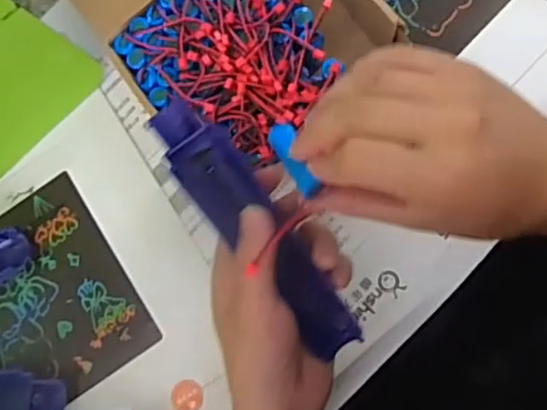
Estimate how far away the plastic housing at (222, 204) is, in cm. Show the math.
Edge pixels: (166, 106), (342, 347)
Physical size ≈ 16.8 cm
Size in pixels = sqrt((342 - 166)^2 + (347 - 106)^2) = 298 px
Focal length ≈ 620 px
Depth = focal length * physical size / size in pixels = 620 * 16.8 / 298 = 35.0 cm
